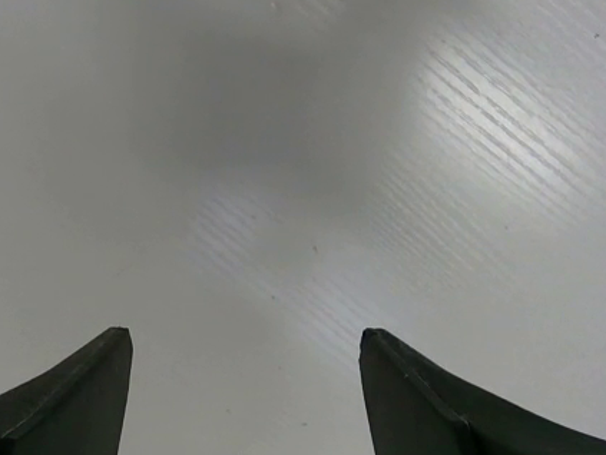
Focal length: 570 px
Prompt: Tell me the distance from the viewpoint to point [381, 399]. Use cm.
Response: about 12.4 cm

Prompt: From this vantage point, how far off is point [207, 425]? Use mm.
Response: about 300 mm

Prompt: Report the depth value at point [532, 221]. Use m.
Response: about 0.238 m

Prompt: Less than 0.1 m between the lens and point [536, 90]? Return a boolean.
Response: false

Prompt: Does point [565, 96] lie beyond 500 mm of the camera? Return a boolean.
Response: false

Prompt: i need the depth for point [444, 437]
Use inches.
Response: about 3.4 in

